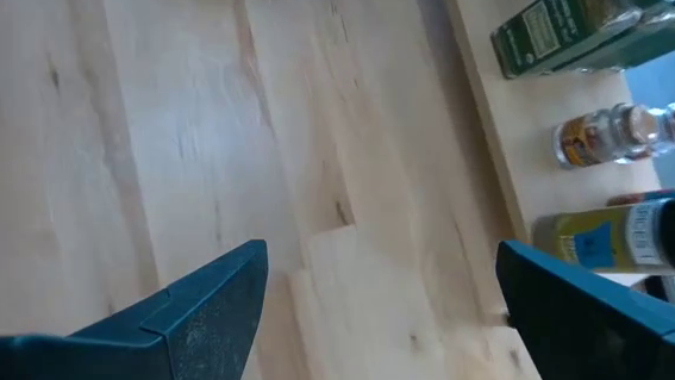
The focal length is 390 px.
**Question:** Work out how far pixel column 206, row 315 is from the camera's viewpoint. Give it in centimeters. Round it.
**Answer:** 7 cm.

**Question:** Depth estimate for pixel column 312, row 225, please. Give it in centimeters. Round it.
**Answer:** 26 cm.

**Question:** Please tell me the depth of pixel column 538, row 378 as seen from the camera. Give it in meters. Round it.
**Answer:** 0.32 m.

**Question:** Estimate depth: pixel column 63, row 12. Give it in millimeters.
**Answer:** 226 mm.

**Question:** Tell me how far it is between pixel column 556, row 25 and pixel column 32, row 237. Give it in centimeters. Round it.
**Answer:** 34 cm.

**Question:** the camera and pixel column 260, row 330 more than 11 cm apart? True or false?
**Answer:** True.

